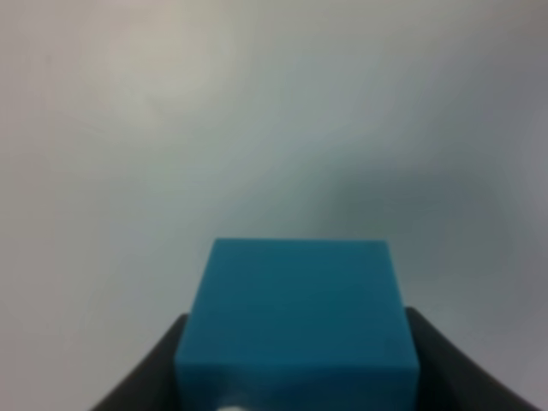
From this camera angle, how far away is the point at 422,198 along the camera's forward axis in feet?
0.76

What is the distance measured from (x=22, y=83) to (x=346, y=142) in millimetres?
139

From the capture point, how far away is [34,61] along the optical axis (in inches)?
8.60

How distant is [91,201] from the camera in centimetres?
23.5

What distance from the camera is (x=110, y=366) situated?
100 mm

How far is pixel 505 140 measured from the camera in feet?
0.73

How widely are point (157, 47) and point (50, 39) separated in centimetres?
4.3

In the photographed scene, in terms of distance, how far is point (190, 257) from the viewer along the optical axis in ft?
0.79

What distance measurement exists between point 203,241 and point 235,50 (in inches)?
3.38

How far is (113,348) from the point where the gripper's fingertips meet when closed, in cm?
3.9

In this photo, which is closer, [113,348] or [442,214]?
[113,348]

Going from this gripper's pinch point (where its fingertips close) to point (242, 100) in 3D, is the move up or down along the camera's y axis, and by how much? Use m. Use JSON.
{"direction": "up", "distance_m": 0.075}

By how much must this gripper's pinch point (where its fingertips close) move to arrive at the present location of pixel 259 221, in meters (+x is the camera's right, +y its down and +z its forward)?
(-0.010, -0.023, 0.116)

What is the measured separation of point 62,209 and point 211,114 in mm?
81

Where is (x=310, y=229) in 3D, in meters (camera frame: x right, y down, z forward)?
(0.016, 0.010, 0.236)

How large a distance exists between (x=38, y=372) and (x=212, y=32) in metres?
0.18

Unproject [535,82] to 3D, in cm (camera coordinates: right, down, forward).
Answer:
(10.6, -5.1, 21.6)

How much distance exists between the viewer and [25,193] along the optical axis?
0.23 m

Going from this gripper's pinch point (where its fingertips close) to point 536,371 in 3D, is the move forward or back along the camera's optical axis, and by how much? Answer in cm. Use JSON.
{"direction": "back", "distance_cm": 3.3}

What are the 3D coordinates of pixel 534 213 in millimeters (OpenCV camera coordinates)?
(114, 3, 232)

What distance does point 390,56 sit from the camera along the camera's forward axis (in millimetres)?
214

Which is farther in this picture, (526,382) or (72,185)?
(72,185)

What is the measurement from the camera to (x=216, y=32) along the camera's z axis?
8.40 inches

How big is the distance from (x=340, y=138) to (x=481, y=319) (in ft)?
0.42
